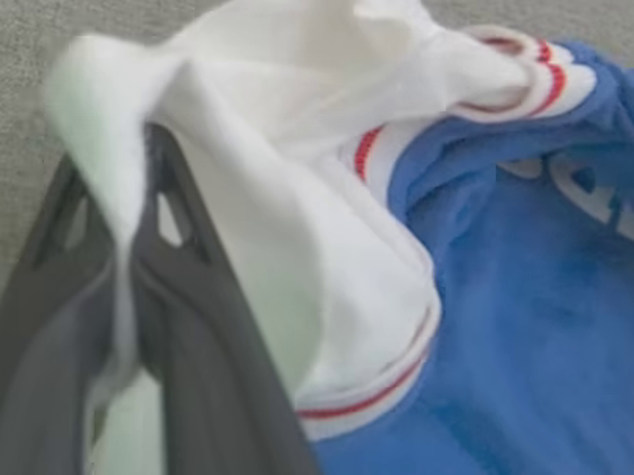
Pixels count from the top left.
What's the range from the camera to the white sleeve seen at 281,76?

117 millimetres.

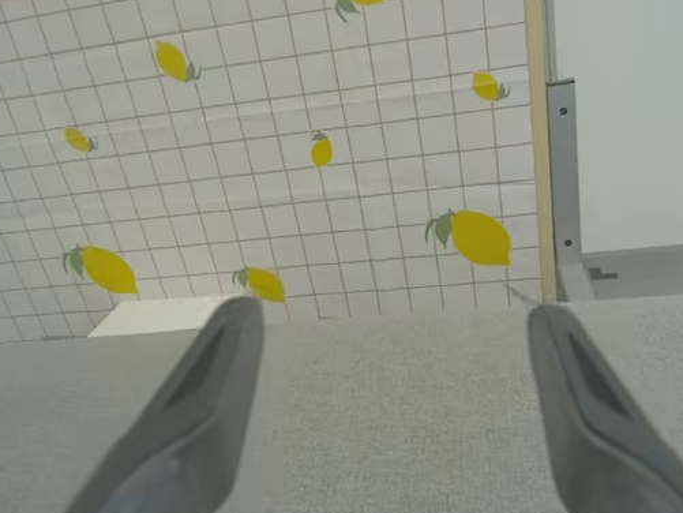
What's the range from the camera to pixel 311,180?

960 millimetres.

